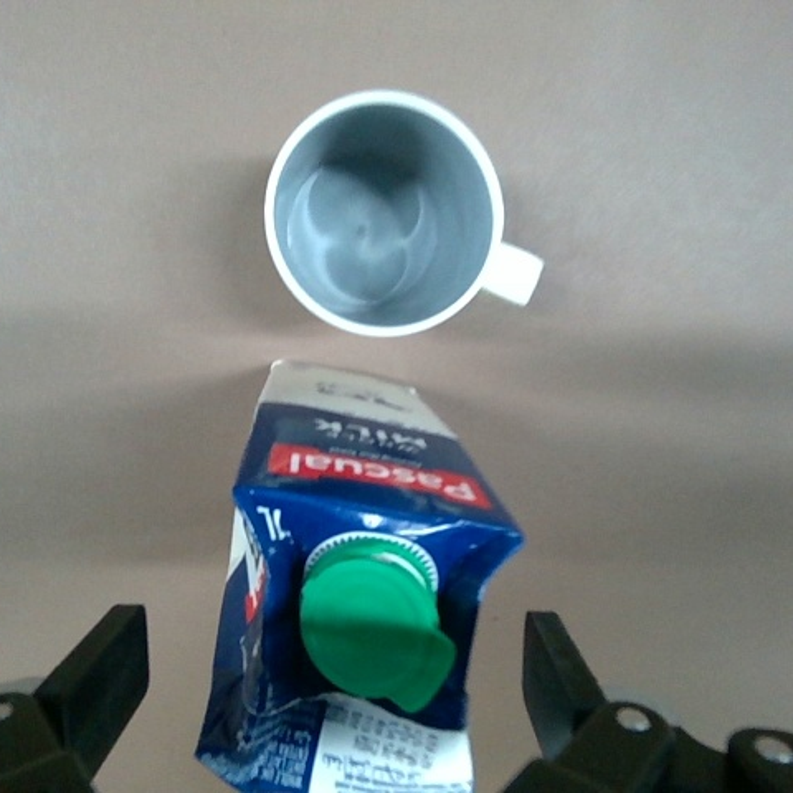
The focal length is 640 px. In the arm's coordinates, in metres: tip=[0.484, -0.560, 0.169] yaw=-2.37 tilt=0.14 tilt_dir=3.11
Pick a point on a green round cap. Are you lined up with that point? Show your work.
Green round cap: at (374, 636)
Going straight down, the gripper lands at: (336, 645)
Gap right in the picture ≈ 0.008 m
Gap up in the picture ≈ 0.014 m
Picture right, in the arm's axes = (cos(yaw), sin(yaw)) = (cos(-2.37), sin(-2.37)) = (-0.717, -0.697)
Picture up, in the arm's axes = (-sin(yaw), cos(yaw)) = (0.697, -0.717)
Move = gap right * picture right + gap up * picture up = 0.008 * (-0.717, -0.697) + 0.014 * (0.697, -0.717) = (0.004, -0.016) m
Target = tip + move = (0.484, -0.560) + (0.004, -0.016) = (0.488, -0.576) m
Distance to move = sqrt(0.004^2 + (-0.016)^2) = 0.016 m
Lined up (within 0.02 m)? 0.016 < 0.02, so yes
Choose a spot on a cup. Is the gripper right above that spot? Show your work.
Cup: at (384, 205)
Going straight down, the gripper lands at: (336, 645)
Gap right in the picture ≈ 0.034 m
Gap up in the picture ≈ 0.127 m
Picture right, in the arm's axes = (cos(yaw), sin(yaw)) = (cos(-2.37), sin(-2.37)) = (-0.717, -0.697)
Picture up, in the arm's axes = (-sin(yaw), cos(yaw)) = (0.697, -0.717)
Move = gap right * picture right + gap up * picture up = 0.034 * (-0.717, -0.697) + 0.127 * (0.697, -0.717) = (0.064, -0.115) m
Target = tip + move = (0.484, -0.560) + (0.064, -0.115) = (0.548, -0.675) m
Distance to move = sqrt(0.064^2 + (-0.115)^2) = 0.132 m
Lined up (within 0.02 m)? 0.132 >= 0.02, so no
